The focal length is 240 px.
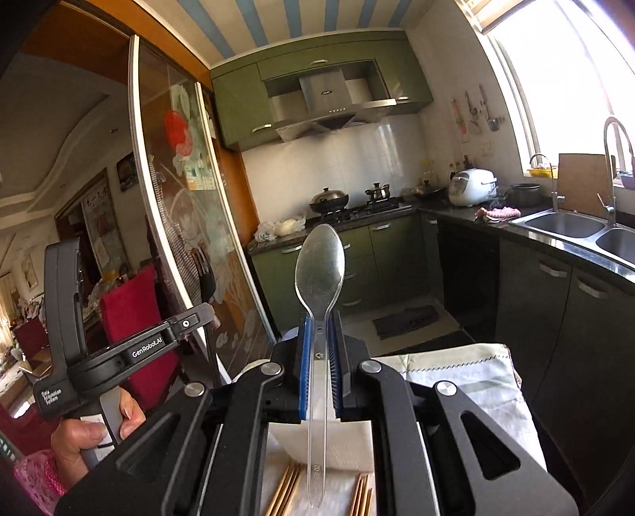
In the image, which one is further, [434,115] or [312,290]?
[434,115]

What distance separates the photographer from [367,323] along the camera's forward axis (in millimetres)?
1849

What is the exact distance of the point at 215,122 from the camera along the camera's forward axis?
1.603 metres

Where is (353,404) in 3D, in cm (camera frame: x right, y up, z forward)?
(1.1, -4.2, 6.3)

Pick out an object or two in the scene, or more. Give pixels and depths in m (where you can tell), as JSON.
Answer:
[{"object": "steel sink", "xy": [567, 226]}, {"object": "clear plastic spoon", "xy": [319, 269]}, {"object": "pale tablecloth", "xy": [476, 377], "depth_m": 0.335}, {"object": "white slotted utensil holder", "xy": [349, 441], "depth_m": 0.224}]

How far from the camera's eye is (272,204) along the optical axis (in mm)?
2178

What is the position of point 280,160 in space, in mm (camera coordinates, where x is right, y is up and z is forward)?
(-316, 924, 2069)

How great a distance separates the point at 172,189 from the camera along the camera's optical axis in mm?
944

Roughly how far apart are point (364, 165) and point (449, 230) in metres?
1.134

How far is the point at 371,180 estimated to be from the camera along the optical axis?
6.891 feet

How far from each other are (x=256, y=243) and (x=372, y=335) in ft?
3.695

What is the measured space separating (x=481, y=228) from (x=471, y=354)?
728 millimetres

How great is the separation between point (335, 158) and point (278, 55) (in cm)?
108.3

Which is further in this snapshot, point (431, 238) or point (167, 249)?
point (431, 238)

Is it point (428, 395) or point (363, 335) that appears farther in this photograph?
point (363, 335)

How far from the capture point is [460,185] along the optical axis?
1233mm

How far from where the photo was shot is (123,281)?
1.535 metres

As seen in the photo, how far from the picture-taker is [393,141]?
78.59 inches
